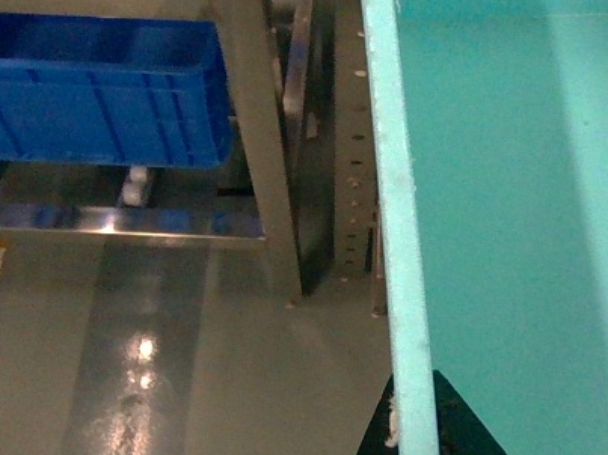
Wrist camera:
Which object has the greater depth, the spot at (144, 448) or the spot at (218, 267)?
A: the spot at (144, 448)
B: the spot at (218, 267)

B

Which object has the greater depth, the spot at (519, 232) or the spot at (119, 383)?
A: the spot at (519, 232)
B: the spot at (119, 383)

B

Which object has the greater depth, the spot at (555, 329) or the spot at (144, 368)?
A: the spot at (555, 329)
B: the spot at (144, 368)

B

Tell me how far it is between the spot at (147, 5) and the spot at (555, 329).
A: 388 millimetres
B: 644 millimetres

A

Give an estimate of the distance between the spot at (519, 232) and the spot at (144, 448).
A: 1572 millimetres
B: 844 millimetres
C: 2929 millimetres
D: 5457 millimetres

B

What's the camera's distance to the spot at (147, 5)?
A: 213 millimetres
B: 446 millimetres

B

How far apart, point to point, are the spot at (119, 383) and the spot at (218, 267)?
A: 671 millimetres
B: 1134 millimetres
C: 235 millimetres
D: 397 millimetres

C

